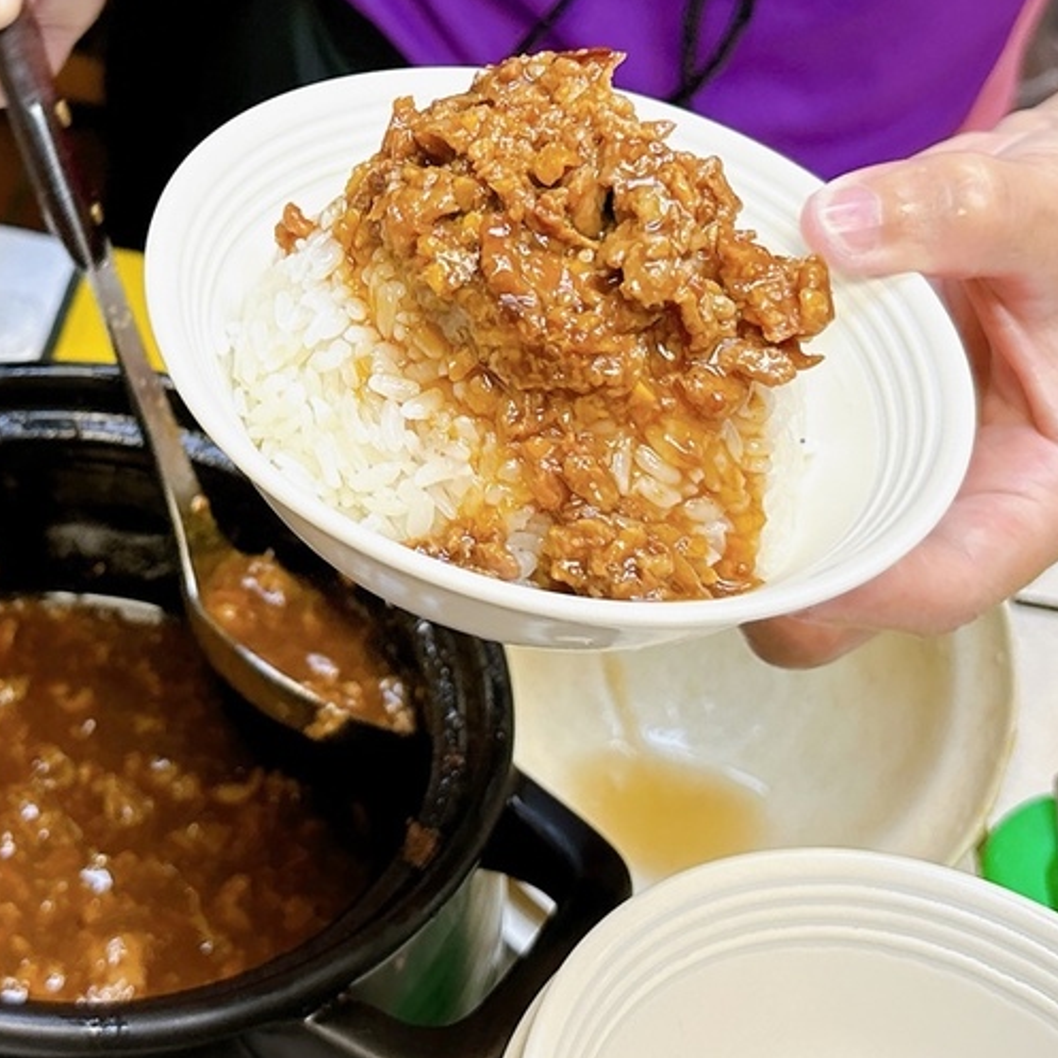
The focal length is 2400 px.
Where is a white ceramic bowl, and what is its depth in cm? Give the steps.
Location: (827, 414)
Endpoints: (147, 245), (952, 492)
Size in pixels = √((952 − 147)² + (492 − 245)²) = 842 px
Actual size ≈ 15.3 cm
Distance from the camera = focal length × actual size ÷ size in pixels = 2400 × 15.3 ÷ 842 = 43.6 cm
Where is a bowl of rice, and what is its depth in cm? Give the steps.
Location: (550, 358)
Endpoints: (152, 226), (956, 488)
Size in pixels = √((956 − 152)² + (488 − 226)²) = 846 px
Actual size ≈ 15.1 cm
Distance from the camera = focal length × actual size ÷ size in pixels = 2400 × 15.1 ÷ 846 = 42.8 cm
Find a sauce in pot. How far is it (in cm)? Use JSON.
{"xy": [26, 805], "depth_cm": 46.6}
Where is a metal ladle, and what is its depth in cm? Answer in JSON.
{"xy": [145, 377], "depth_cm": 46.1}
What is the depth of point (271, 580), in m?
0.479
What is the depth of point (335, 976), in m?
0.368
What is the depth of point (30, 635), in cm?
50.3
